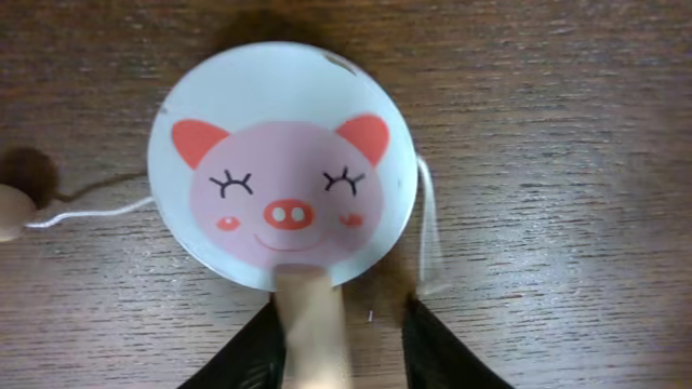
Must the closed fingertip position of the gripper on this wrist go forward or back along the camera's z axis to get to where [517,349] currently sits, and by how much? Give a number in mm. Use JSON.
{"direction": "forward", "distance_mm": 19}

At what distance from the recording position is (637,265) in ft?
0.322

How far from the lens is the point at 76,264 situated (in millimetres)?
97

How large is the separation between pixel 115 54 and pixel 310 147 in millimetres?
45

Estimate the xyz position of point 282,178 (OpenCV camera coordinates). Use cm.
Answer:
(-1.3, -0.3, 7.1)

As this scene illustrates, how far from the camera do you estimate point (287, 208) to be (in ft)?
0.241

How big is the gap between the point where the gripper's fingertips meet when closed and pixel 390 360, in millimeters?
34

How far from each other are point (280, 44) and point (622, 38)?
0.224 feet

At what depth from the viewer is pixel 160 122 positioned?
0.067 meters

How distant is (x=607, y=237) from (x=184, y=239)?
0.107 metres

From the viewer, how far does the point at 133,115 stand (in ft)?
0.255

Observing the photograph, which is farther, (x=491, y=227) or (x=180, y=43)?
(x=491, y=227)

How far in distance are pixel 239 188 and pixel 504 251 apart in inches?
2.79

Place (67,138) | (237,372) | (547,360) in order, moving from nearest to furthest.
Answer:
1. (237,372)
2. (67,138)
3. (547,360)

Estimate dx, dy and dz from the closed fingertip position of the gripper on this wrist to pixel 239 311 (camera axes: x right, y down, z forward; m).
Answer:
(-0.032, 0.002, 0.011)

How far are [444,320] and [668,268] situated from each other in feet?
0.211

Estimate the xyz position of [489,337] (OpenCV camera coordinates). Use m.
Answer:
(0.045, 0.046, 0.112)

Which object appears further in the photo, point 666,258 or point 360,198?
point 666,258

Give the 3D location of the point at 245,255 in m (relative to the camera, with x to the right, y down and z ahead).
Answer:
(-0.022, 0.013, 0.076)

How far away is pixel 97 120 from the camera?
7.8 centimetres

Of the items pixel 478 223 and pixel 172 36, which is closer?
pixel 172 36

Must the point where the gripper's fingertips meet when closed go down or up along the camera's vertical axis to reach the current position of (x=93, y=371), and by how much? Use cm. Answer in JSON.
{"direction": "down", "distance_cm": 2.7}

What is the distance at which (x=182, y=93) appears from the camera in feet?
0.213

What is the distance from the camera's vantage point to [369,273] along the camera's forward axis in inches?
3.88

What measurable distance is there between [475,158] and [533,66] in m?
0.023

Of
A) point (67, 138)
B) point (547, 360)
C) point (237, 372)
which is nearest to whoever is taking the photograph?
point (237, 372)

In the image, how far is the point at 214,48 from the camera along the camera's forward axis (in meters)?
0.071
